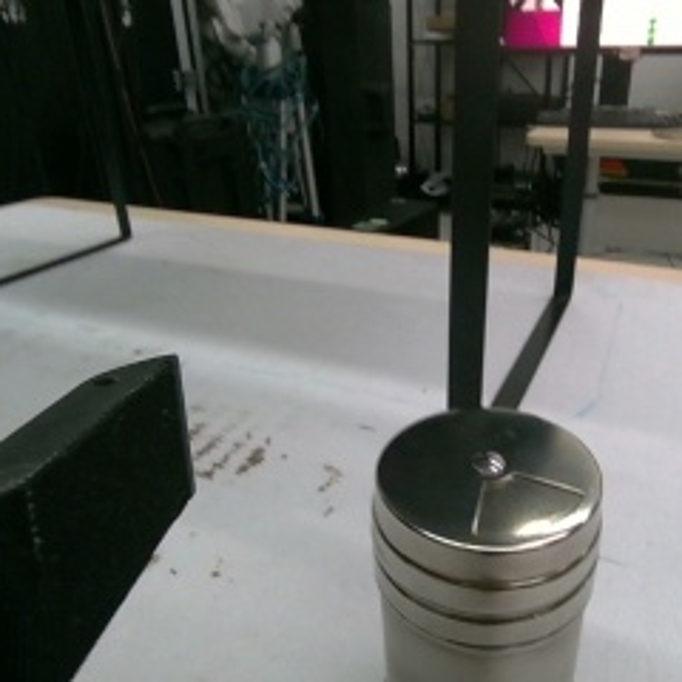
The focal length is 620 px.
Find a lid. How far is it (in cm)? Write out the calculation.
Pixel: (490, 475)
Edges: (376, 494), (598, 494)
Span in the image = 598 - 376 = 222 px
True span ~ 3.7 cm
Distance from the camera = focal length * true span / span in the image = 620 * 3.7 / 222 = 10.3 cm
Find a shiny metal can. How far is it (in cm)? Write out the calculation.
Pixel: (484, 529)
Edges: (373, 545), (598, 545)
Span in the image = 598 - 373 = 225 px
True span ~ 3.8 cm
Distance from the camera = focal length * true span / span in the image = 620 * 3.8 / 225 = 10.5 cm
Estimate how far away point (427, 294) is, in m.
0.395
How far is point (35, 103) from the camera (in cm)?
188.2
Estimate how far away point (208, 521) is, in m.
0.210
